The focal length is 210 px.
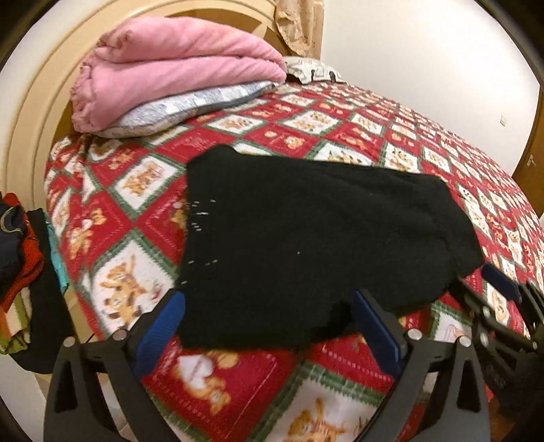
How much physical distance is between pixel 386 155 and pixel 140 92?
43.5cm

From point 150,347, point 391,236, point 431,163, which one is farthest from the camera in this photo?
point 431,163

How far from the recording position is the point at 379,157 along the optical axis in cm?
29.5

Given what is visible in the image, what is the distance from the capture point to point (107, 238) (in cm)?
16.6

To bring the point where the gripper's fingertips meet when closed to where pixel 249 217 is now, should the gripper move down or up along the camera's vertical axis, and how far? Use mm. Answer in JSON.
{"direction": "up", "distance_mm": 45}

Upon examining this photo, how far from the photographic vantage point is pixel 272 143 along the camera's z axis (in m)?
0.28

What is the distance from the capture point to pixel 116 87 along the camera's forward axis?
0.20 metres

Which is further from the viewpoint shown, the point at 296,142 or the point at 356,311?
the point at 296,142

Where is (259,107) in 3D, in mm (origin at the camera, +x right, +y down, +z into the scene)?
(-14, -289, 421)

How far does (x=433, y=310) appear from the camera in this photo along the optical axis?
129 millimetres

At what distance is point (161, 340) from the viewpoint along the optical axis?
7.9 cm

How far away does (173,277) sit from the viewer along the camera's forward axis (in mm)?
154

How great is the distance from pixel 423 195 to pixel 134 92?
1.366ft

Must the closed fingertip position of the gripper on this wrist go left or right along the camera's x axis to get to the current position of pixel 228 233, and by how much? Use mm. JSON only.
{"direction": "left", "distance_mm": 25}

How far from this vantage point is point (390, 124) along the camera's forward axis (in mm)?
457

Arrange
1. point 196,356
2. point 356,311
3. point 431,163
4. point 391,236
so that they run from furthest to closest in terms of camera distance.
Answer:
1. point 431,163
2. point 391,236
3. point 196,356
4. point 356,311

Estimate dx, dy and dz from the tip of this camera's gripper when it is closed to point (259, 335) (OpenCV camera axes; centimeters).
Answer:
(-0.3, 2.6, -1.9)

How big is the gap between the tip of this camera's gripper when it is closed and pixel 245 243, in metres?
0.03

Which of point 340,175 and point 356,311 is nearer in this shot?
point 356,311

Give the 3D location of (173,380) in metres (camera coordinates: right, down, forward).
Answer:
(-0.066, 0.107, 0.110)

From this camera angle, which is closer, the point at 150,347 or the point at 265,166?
the point at 150,347

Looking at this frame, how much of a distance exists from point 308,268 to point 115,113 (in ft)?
1.17

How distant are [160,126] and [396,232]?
0.35m

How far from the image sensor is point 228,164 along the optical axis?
6.76 inches

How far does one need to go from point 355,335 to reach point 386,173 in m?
0.16

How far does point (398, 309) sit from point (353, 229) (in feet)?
0.22

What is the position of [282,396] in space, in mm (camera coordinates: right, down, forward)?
(10, 107, 105)
